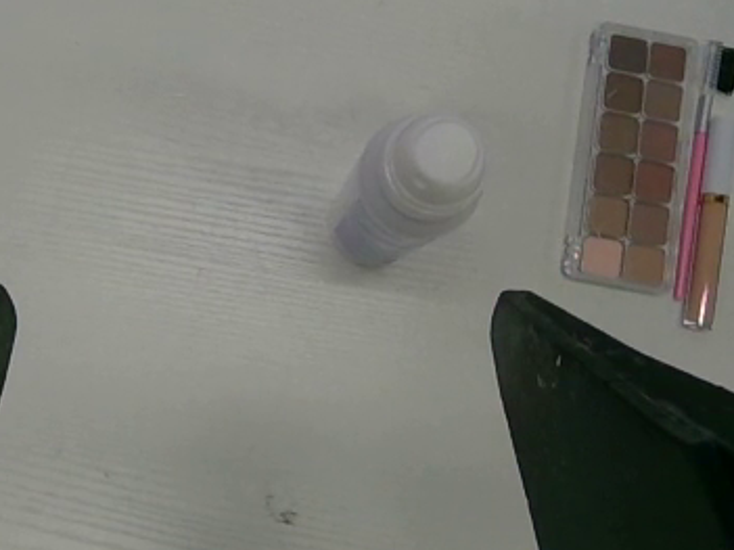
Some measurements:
Query: Asked which side of the brown eyeshadow palette at <647, 82> the white bottle at <413, 187> is on, which answer would be a lie, left or right?
Result: right
Query: Pulled directly away from the camera, would the white bottle at <413, 187> lead the way ahead of the brown eyeshadow palette at <647, 82>?
Result: no
Query: To tow the brown eyeshadow palette at <647, 82> over to the white bottle at <413, 187>, which way should the robot drag it, right or left?
Result: left
Query: If someone said the brown eyeshadow palette at <647, 82> is nearer the camera than the white bottle at <413, 187>, would they be wrong or right?
Result: wrong
